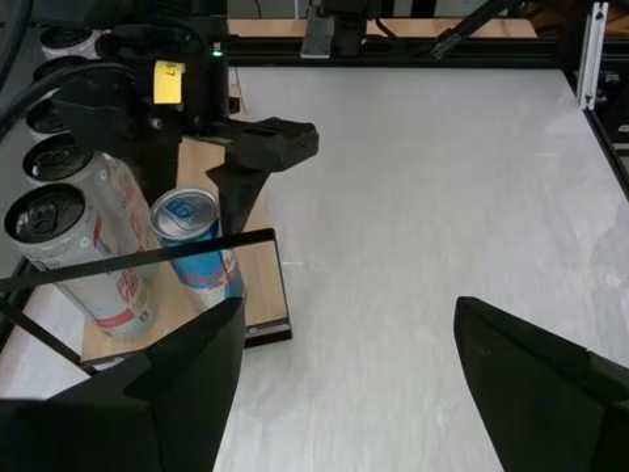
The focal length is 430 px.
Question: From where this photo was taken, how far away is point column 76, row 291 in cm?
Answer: It's 31.9 centimetres away.

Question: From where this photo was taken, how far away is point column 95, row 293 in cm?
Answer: It's 32.7 centimetres away.

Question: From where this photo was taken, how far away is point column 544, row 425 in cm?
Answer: It's 7.1 centimetres away.

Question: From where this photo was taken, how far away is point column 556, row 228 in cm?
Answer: It's 52.0 centimetres away.

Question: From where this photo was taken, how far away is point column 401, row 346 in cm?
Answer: It's 43.2 centimetres away.

